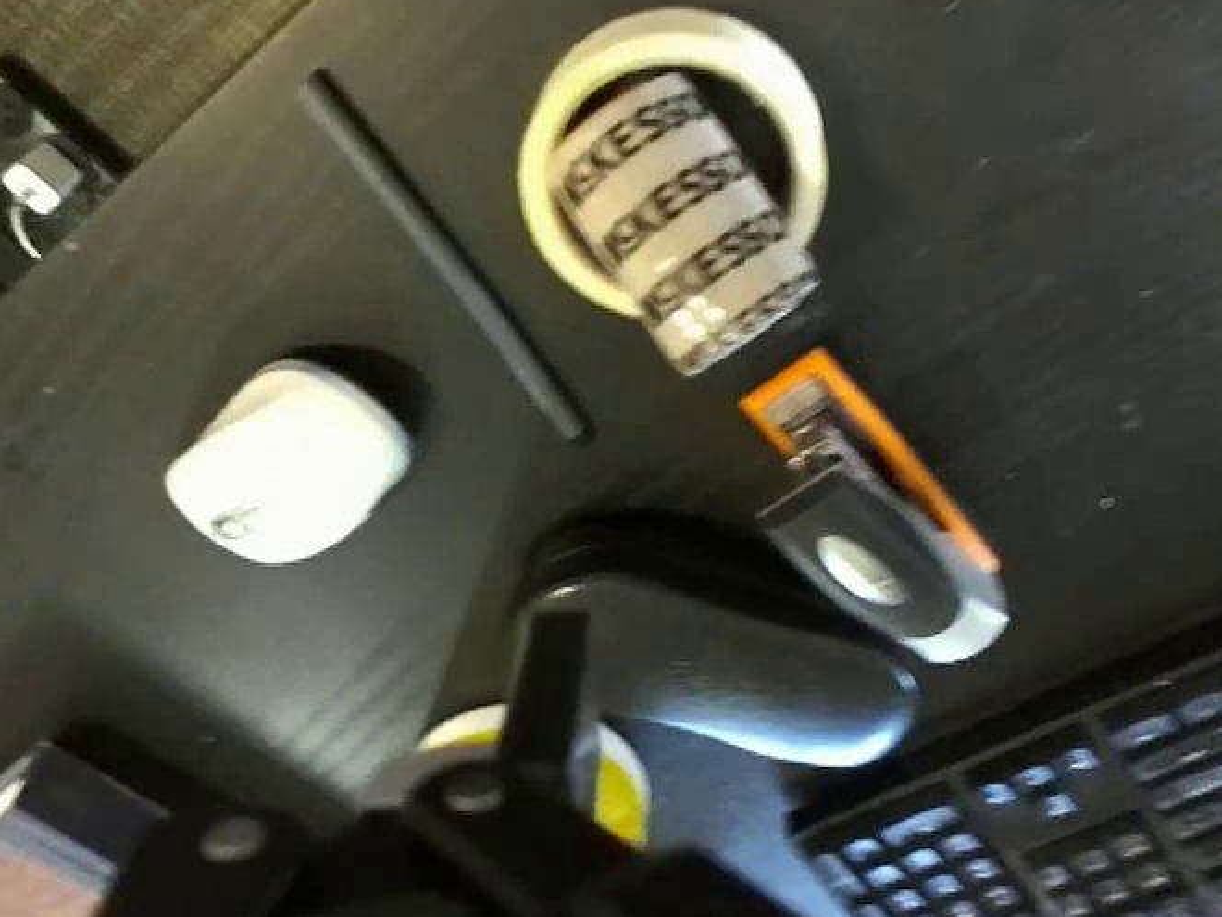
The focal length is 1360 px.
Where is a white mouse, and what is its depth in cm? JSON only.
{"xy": [302, 454], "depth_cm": 47.5}
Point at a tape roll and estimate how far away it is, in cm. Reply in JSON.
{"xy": [673, 37], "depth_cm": 39.8}
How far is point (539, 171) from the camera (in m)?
0.428
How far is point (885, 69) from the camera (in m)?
0.426
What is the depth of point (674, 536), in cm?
52.6
